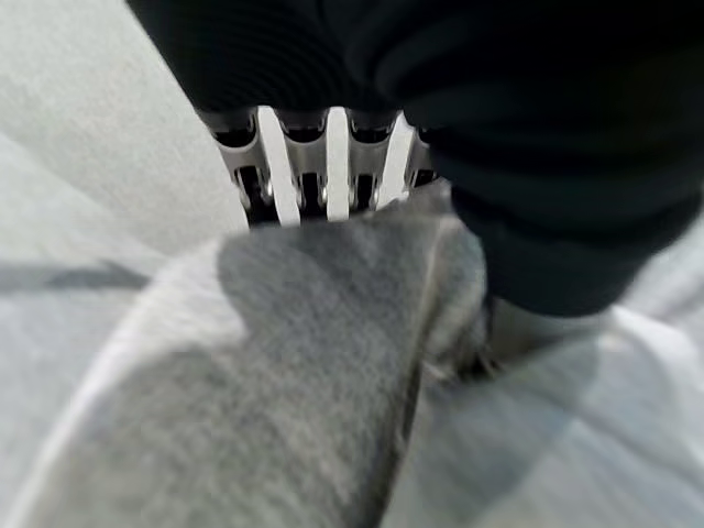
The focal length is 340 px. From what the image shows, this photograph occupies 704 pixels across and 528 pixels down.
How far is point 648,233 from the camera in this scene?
0.069 metres

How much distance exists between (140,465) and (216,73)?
93mm

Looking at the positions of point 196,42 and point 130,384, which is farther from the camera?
point 130,384

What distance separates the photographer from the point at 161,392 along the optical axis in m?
0.092

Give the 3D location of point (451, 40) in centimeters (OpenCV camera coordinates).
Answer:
(1.4, -3.8, 5.4)

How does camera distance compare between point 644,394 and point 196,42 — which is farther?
point 644,394

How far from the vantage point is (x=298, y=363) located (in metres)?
0.100

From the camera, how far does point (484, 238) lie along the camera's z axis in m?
0.087

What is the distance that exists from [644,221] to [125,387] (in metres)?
0.126

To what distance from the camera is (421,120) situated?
0.069 metres

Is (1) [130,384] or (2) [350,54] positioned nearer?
(2) [350,54]

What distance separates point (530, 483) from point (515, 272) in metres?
0.058

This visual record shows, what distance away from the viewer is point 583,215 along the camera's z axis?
63 millimetres

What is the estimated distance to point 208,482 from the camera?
85mm

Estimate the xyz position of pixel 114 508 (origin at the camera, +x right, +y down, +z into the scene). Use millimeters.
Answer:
(-55, 50, 77)

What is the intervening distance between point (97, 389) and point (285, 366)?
0.049 meters

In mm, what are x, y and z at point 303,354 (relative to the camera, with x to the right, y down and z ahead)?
(-17, 21, 101)

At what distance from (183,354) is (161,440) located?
0.074 feet

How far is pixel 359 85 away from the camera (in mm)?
73

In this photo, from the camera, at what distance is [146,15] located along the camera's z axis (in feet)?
0.206

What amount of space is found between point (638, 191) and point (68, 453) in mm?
134
